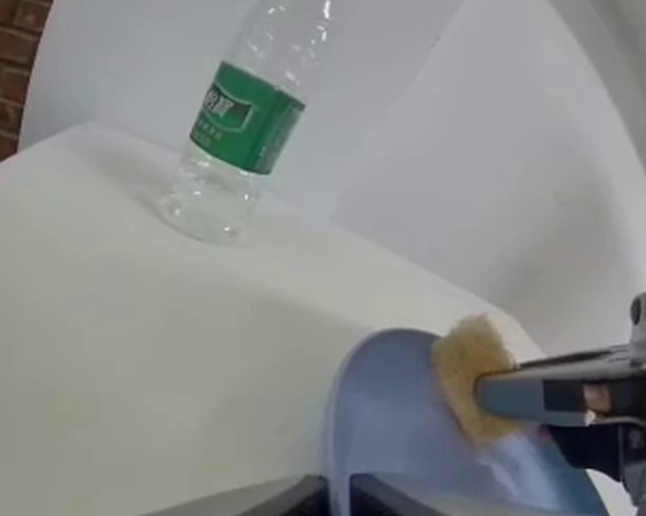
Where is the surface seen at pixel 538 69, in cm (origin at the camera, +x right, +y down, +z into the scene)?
(42.7, -39.9, 55.2)

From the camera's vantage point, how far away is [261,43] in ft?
0.605

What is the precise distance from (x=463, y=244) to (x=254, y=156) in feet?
2.149

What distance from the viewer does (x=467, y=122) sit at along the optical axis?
592 mm

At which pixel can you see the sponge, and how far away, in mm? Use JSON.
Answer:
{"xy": [470, 376], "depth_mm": 200}

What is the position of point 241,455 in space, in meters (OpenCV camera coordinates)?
(-0.036, 0.084, 0.119)

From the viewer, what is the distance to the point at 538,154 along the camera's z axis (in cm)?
65.3

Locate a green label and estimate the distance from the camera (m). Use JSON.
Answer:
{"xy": [246, 103], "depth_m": 0.192}

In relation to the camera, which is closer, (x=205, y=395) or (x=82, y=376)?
(x=82, y=376)

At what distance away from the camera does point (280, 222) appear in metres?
0.351

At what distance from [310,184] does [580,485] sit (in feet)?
1.371

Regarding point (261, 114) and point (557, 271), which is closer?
point (261, 114)

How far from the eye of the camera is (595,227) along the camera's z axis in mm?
804

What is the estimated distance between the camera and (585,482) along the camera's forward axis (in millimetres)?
158

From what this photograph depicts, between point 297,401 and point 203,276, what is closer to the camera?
point 297,401

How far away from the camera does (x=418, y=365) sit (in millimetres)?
200

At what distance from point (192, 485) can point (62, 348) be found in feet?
0.268

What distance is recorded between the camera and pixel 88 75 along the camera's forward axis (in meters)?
0.294

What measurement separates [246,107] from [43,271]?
5.84 inches
